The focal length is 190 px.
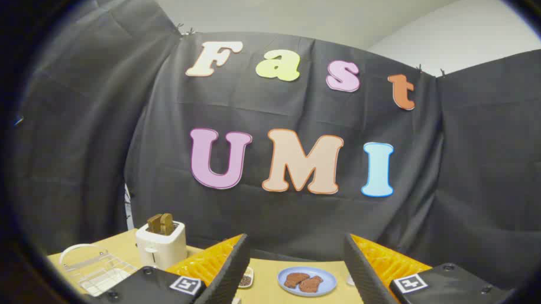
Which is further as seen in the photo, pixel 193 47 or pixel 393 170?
pixel 193 47

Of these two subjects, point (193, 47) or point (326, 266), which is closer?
point (326, 266)

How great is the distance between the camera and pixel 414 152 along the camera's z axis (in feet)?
2.836

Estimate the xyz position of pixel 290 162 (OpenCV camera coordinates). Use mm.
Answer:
(95, 55, 919)

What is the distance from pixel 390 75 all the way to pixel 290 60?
658mm

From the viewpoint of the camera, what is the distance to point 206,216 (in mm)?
882

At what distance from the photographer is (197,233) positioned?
865 millimetres

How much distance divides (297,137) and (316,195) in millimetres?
335

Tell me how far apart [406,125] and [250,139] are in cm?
89.1

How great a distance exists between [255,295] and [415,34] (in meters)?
2.350

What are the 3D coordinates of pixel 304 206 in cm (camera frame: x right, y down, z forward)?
(15.6, 29.7, 86.9)

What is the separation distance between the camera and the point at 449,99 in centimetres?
80.4

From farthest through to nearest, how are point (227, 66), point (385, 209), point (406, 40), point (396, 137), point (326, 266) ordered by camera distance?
point (406, 40) → point (227, 66) → point (396, 137) → point (385, 209) → point (326, 266)

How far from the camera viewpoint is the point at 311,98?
0.986 meters

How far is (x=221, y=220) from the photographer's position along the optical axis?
0.877 metres

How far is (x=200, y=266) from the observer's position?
8.2cm

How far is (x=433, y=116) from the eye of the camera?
2.883 feet
